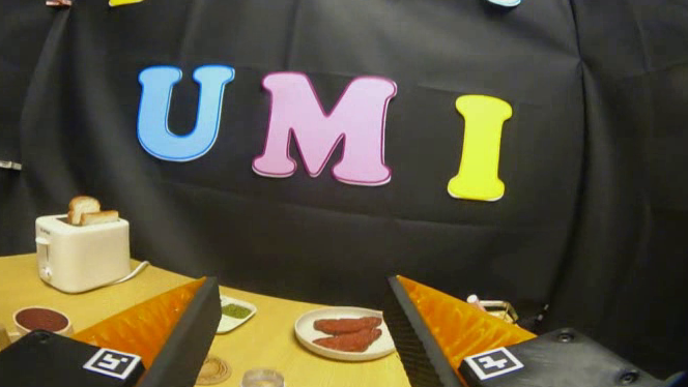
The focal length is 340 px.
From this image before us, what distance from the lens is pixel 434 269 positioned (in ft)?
2.67

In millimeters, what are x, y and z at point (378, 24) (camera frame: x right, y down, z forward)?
(103, -511, 797)

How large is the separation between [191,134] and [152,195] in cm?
23.9

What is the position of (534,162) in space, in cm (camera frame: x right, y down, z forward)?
(49.4, -7.0, 78.0)

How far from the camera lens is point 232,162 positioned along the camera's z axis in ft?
2.77

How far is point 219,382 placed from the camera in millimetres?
351

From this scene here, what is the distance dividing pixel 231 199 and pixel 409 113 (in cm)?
51.7

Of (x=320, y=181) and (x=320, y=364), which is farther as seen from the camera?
(x=320, y=181)

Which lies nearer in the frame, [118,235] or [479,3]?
[118,235]

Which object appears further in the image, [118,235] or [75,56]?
[75,56]

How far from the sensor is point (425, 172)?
803 mm

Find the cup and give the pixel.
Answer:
[41, 321]

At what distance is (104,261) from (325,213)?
53.6 centimetres

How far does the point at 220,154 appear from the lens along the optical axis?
0.84m

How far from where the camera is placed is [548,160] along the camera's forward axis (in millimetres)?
777

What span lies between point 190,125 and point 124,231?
0.38 meters

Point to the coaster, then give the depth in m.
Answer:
(211, 373), 0.369 m

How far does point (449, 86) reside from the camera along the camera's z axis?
0.79 metres

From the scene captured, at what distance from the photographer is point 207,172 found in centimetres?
85.2
